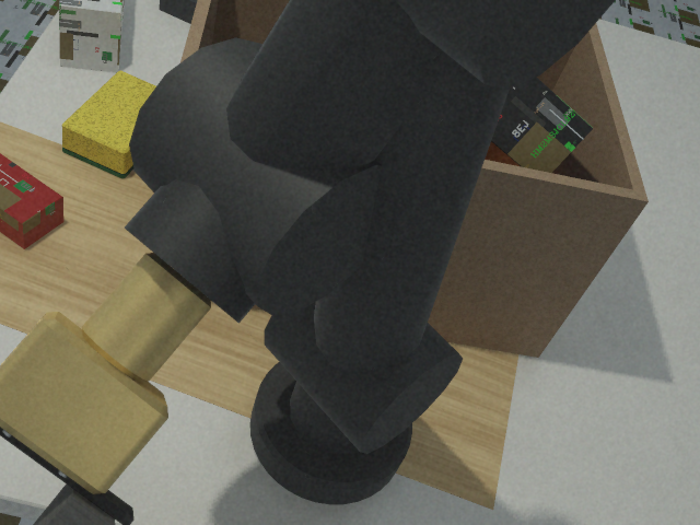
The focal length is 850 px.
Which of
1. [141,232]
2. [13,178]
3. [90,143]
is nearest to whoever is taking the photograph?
[141,232]

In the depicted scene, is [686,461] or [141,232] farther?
[686,461]

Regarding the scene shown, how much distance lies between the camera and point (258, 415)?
2.247ft

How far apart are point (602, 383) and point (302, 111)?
56.5 centimetres

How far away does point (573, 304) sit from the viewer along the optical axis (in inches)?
30.60

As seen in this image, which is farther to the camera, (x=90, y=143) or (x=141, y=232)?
(x=90, y=143)

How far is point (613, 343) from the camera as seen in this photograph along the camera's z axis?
0.877 m

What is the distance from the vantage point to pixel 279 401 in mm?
696

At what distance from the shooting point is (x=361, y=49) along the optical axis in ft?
1.140

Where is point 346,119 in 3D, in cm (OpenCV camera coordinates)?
(-0.2, -6.3, 37.4)

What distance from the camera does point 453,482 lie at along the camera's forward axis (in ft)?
2.381

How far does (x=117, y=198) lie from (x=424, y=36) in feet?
1.869

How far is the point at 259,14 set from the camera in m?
0.846

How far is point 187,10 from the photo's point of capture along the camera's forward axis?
1052mm

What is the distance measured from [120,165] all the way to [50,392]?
47.4 cm

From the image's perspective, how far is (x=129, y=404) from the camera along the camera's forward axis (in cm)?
42.2

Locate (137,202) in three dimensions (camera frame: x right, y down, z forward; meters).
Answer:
(-0.213, -0.060, 0.847)

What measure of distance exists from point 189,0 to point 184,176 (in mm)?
685

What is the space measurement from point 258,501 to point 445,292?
24.7 cm

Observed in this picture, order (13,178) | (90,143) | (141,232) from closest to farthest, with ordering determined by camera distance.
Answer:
(141,232) → (13,178) → (90,143)

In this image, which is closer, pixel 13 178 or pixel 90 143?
pixel 13 178

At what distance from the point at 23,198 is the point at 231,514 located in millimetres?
344

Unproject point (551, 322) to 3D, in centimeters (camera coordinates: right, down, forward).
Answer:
(18.8, 5.6, 79.7)
